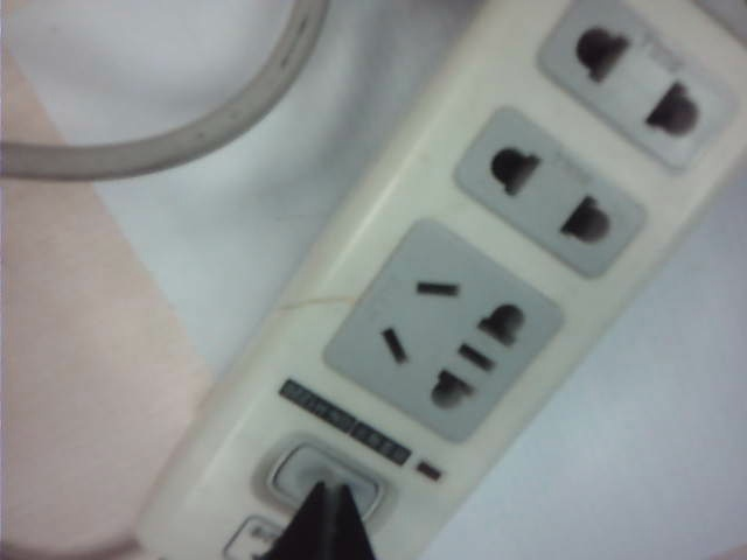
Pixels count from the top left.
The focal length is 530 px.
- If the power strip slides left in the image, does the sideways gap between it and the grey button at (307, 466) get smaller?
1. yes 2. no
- 1. yes
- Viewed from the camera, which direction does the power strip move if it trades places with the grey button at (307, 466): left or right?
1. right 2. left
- 2. left
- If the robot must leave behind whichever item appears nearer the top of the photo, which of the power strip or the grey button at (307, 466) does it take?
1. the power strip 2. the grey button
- 2. the grey button
